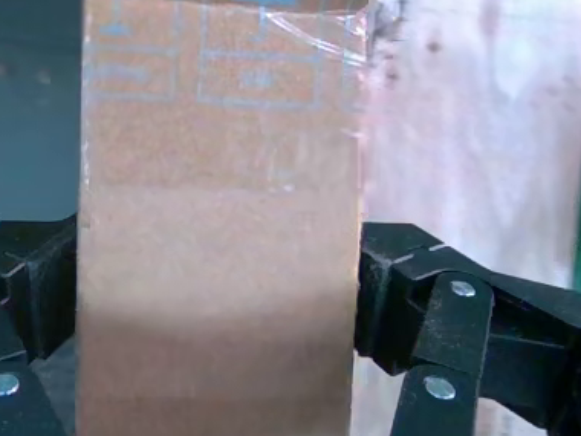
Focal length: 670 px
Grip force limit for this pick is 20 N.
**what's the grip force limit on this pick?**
20 N

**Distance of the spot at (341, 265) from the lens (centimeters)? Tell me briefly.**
12.5 centimetres.

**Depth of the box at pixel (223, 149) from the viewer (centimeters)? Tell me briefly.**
About 11.7 centimetres from the camera.

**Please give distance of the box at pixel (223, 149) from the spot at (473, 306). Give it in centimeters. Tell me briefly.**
Estimated: 4.8 centimetres.

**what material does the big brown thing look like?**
It looks like cardboard.

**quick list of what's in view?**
brown box, black gripper fingers, pale pinkish surface

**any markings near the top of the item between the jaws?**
faint light blue printed boxes and symbols

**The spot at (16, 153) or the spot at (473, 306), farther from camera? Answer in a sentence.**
The spot at (16, 153) lies farther out.

